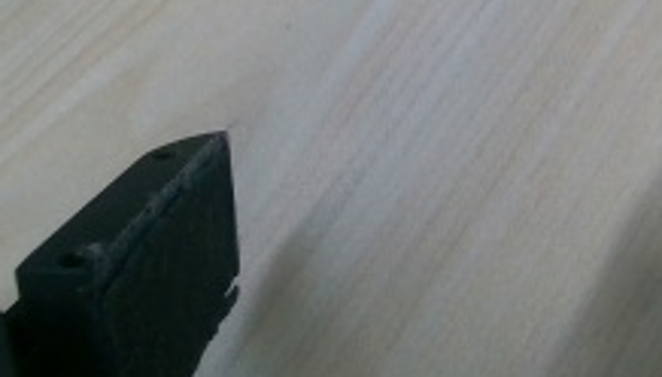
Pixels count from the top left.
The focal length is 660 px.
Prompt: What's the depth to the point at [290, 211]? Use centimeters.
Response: 12.1 cm

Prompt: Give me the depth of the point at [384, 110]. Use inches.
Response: 4.9 in

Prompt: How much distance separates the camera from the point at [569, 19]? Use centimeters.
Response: 12.3 cm

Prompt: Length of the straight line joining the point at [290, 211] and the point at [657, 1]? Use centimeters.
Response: 8.3 cm

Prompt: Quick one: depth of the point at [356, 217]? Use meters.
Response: 0.118 m

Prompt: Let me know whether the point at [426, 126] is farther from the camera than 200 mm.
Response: no

